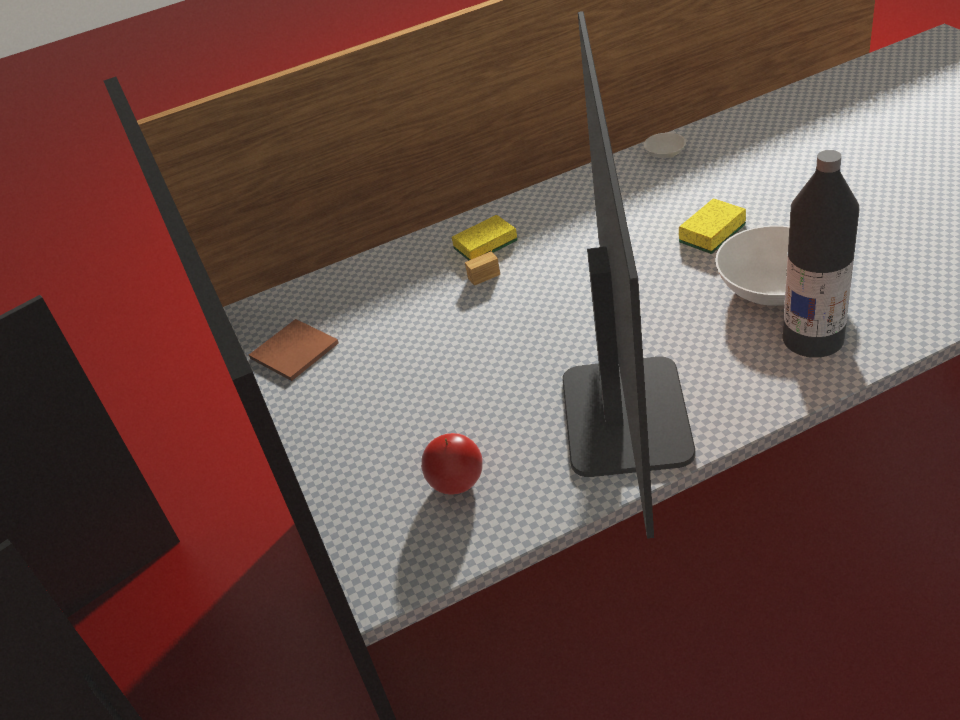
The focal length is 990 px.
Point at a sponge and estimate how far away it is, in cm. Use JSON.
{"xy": [484, 238], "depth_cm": 176.4}
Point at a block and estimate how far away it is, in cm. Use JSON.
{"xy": [482, 268], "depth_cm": 169.6}
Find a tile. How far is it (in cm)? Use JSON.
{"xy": [293, 349], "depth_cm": 164.0}
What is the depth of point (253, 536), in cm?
248.2
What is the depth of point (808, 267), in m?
1.353
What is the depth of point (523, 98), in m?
2.067
